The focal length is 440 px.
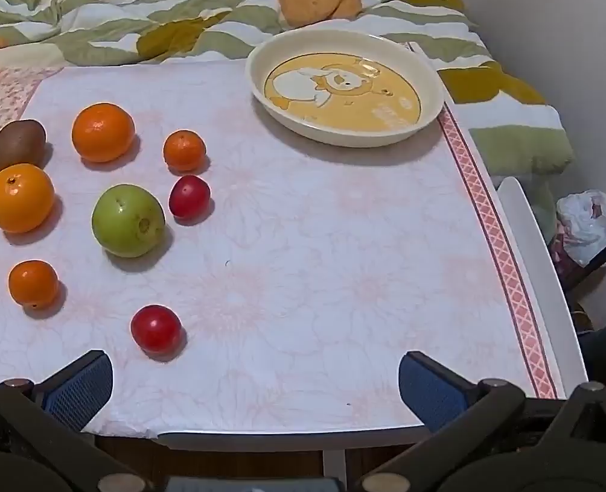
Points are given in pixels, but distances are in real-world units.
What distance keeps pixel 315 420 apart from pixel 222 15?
90.6cm

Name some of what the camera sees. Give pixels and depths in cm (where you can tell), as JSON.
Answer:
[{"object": "cloth-covered table", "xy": [306, 264], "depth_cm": 33.2}, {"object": "plastic bag", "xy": [586, 225], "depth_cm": 75.1}, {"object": "empty cream plate", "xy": [288, 110]}]

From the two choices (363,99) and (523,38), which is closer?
(363,99)

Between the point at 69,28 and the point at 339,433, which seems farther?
the point at 69,28

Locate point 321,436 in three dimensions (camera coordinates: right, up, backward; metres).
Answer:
(0.013, -0.116, -0.258)

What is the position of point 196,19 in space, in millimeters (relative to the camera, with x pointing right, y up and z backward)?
(-224, 503, -888)

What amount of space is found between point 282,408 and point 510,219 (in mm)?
243

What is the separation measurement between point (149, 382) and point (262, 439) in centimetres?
8.1

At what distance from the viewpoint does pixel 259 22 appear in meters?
0.843

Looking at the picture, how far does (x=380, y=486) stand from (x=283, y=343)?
0.779 ft

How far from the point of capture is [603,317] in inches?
30.17

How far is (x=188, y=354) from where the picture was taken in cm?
28.1

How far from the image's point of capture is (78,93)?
0.439 metres

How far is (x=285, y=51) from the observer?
47.2cm

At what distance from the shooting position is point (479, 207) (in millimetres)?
373

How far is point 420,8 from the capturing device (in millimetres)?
1000

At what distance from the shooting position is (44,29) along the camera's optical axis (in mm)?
859

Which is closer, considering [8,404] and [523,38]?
[8,404]
